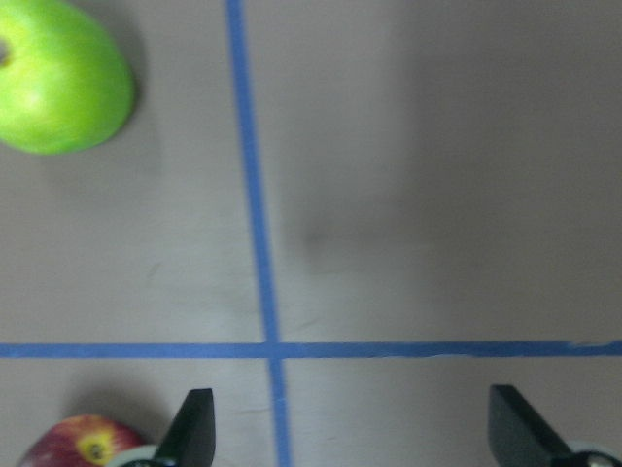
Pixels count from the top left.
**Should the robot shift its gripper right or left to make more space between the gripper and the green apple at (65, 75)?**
Right

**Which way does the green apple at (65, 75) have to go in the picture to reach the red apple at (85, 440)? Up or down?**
Down

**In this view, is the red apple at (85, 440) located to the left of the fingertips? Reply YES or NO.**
YES

